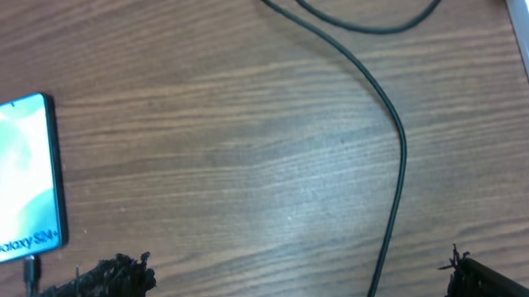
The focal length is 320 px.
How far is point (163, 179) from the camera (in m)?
0.30
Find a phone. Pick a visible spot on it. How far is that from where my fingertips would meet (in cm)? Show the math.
Where the fingertips would meet: at (298, 274), depth: about 9.5 cm
Phone: at (26, 196), depth: about 30.5 cm
Forward = object depth - fingertip depth = 30.5 - 9.5 = 21.0 cm
Right of the fingertips: about -26.4 cm
Down from the fingertips: about 0.3 cm
Total distance = sqrt(forward^2 + right^2 + down^2) = sqrt(21.0^2 + (-26.4)^2 + 0.3^2) = 33.7 cm
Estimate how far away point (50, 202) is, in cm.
29.9
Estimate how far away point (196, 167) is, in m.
0.29
